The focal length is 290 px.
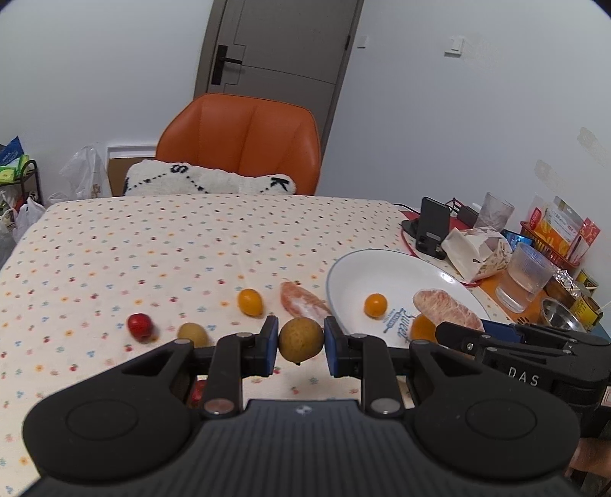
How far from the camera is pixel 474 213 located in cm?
67.9

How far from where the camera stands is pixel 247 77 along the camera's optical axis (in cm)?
136.6

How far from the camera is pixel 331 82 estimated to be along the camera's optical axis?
5.117 feet

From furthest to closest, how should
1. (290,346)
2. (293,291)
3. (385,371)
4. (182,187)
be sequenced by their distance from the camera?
(182,187) → (293,291) → (290,346) → (385,371)

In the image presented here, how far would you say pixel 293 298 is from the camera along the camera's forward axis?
279mm

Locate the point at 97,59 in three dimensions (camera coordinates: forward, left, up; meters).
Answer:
(0.938, 1.107, 1.050)

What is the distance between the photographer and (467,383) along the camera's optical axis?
0.06 metres

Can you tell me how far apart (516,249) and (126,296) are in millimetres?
550

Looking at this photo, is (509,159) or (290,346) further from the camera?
(509,159)

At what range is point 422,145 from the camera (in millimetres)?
1097

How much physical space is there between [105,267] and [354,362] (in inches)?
11.75

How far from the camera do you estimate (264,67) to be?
1.37m

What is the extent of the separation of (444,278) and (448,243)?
133mm

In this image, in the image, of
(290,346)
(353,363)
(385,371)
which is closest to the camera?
(385,371)

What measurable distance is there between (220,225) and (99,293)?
0.20 meters

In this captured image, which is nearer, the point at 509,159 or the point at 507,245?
the point at 507,245

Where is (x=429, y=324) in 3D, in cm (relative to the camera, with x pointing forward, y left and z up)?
(25.6, -12.5, -6.8)

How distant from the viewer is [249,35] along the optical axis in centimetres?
121.3

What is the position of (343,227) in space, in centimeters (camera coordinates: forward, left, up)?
(47.3, -6.9, 4.6)

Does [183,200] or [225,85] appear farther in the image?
[225,85]

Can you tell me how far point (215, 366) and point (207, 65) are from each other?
1.65 metres

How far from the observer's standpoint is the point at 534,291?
1.173 ft

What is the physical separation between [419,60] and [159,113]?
1.38 meters
